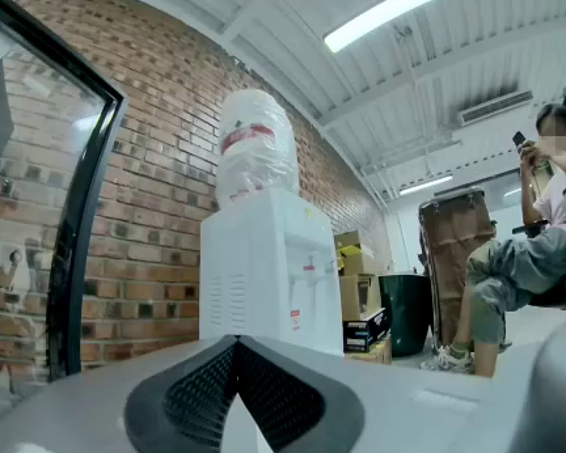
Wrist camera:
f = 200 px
The picture puts the spot at (159, 198) at a depth of 23.4 inches.
Comparing the spot at (227, 80) and the spot at (261, 371), the more distant object is the spot at (227, 80).
Between the spot at (156, 68) and the spot at (415, 202), the more distant from the lens is the spot at (415, 202).
Of the spot at (123, 255) and the spot at (219, 62), the one farther from the camera is the spot at (219, 62).
The segment joining the spot at (261, 371) and the spot at (156, 68) has a length of 49.2 inches.
Going straight from the spot at (159, 198) to the spot at (415, 202) covers 221.9 inches.
